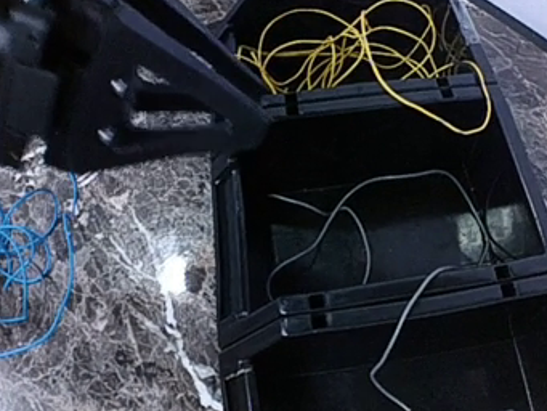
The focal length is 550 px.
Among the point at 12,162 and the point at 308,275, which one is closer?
the point at 12,162

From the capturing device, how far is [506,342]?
296 millimetres

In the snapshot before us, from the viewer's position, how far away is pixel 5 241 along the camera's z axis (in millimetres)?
373

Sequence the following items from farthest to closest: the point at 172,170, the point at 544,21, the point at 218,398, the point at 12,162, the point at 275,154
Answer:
the point at 544,21 > the point at 172,170 > the point at 275,154 > the point at 218,398 > the point at 12,162

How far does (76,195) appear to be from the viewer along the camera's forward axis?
387 millimetres

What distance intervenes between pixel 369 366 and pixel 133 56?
213 millimetres

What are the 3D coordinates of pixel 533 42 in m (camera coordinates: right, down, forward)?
(0.234, -0.147, 0.443)

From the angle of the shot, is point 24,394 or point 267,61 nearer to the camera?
point 24,394

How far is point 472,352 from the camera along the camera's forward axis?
0.298 metres

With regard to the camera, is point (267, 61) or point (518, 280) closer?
point (518, 280)

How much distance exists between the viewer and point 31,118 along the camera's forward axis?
183 mm

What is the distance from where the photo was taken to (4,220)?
0.383 metres

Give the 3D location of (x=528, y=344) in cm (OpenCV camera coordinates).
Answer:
(14.0, 8.0, 27.8)

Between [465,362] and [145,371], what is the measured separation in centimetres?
19.0

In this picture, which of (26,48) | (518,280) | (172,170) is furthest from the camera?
(172,170)

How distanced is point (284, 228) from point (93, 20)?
0.207 meters

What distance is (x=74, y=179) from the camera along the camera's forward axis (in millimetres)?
393

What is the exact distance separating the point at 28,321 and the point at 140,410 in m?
0.101

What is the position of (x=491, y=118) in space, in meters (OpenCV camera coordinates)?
(0.125, -0.050, 0.296)

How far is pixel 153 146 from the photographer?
21.3 cm

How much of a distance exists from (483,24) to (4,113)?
0.392 m

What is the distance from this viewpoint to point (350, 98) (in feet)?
0.992

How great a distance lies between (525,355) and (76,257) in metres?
0.293
